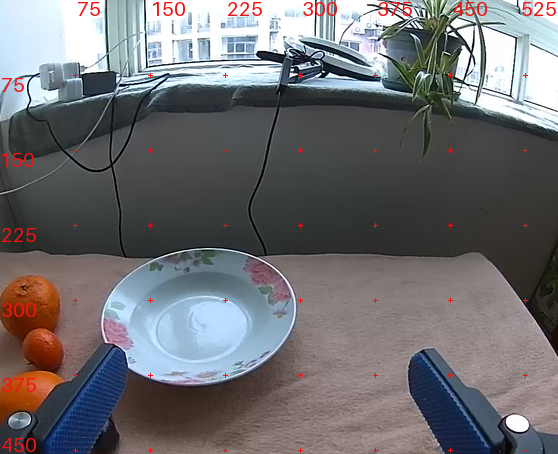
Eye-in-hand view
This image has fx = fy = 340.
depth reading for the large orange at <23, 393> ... 16.1 centimetres
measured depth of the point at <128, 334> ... 26.9 centimetres
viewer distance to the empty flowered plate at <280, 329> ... 27.3 centimetres
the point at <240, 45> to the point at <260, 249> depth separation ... 56.5 centimetres
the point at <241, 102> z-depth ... 45.5 centimetres
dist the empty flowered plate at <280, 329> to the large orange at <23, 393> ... 20.9 centimetres
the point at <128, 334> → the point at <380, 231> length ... 43.1 centimetres
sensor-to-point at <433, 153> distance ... 50.2 centimetres
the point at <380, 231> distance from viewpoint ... 56.0 centimetres
